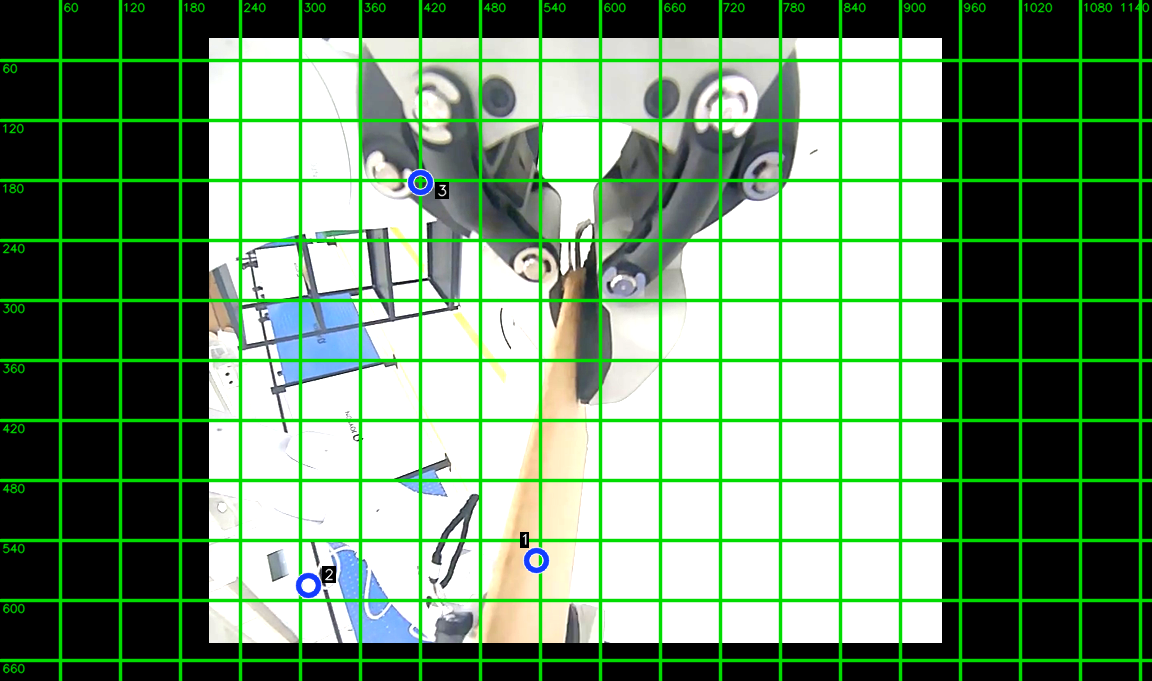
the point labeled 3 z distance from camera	7.7 centimeters
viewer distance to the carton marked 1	7.2 centimeters
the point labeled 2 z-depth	471.6 centimeters
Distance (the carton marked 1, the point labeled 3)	7.8 centimeters
